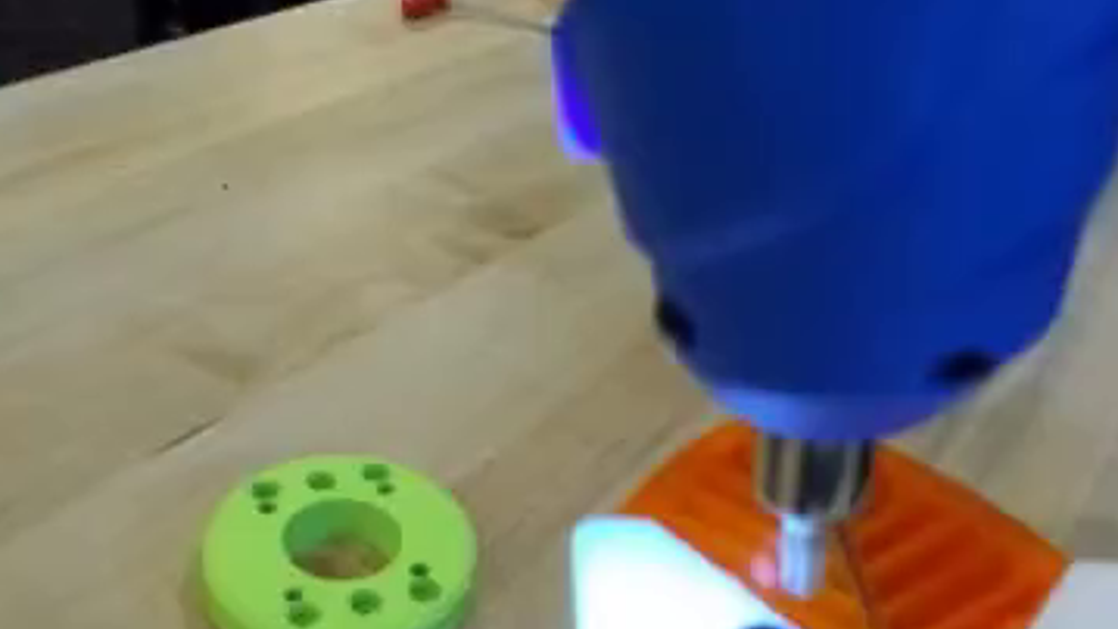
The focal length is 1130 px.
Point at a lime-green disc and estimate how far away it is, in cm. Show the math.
Location: (334, 568)
Opposite edges: (205, 535), (465, 600)
Apparent size = √((465 - 205)² + (600 - 535)²) = 268 px
True size ≈ 8.7 cm
Distance from the camera = focal length × true size / apparent size = 1130 × 8.7 / 268 = 36.7 cm
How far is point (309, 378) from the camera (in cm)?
47.0
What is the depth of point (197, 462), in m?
0.421
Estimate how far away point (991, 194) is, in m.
0.086
